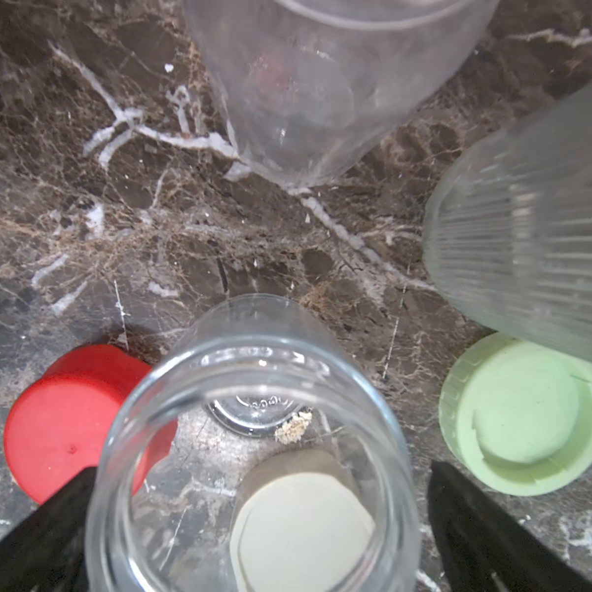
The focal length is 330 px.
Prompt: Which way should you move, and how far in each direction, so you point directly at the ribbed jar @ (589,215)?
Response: To face the ribbed jar @ (589,215) head-on, the hand should translate 0.072 metres to the right and 0.069 metres up.

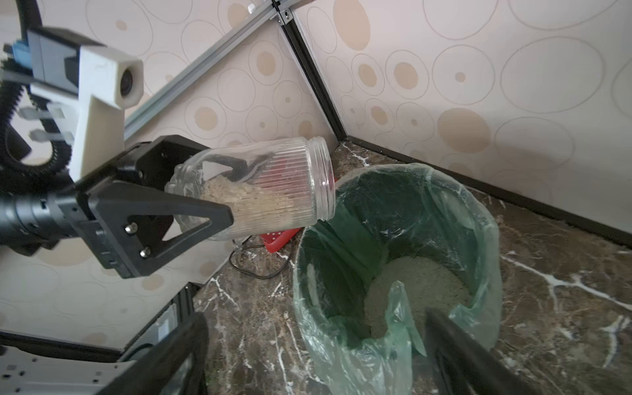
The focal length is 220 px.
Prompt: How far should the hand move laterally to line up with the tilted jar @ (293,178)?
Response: For the fingers to line up with the tilted jar @ (293,178), the hand should shift 0.019 metres to the left.

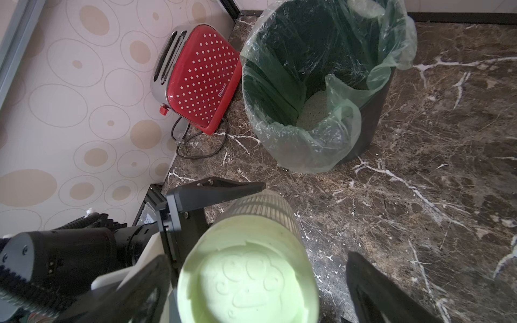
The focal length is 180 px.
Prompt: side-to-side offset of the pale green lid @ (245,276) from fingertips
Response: The TCP must translate sideways to align with the pale green lid @ (245,276), by 0.006 metres to the left.

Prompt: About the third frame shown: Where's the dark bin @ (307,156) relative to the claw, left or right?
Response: The side of the gripper that the dark bin @ (307,156) is on is the right.

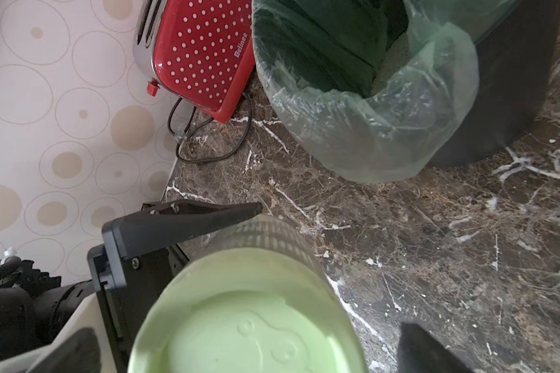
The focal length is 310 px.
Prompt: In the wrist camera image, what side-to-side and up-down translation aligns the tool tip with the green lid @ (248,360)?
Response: The end effector points straight at the green lid @ (248,360) after shifting 0.000 metres to the left and 0.004 metres down.

